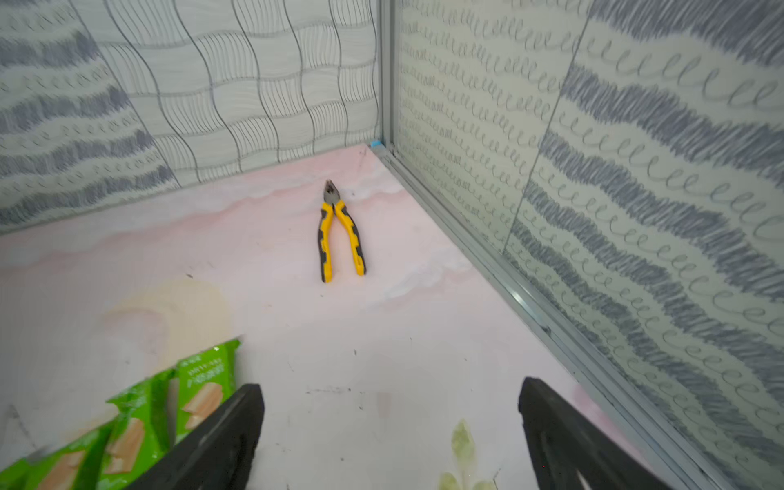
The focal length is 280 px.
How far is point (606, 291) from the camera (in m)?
0.269
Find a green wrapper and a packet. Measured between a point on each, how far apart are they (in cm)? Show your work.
Green wrapper: pixel (137, 446), depth ~ 19.8 cm
Packet: pixel (66, 470), depth ~ 19.1 cm
Offset in the image plane ~ 4.5 cm
Depth offset = 19.8 - 19.1 = 0.7 cm
Distance = sqrt(offset in the image plane**2 + depth offset**2) = sqrt(4.5**2 + 0.7**2) = 4.6 cm
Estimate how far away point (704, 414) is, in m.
0.227
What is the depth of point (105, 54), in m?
0.361
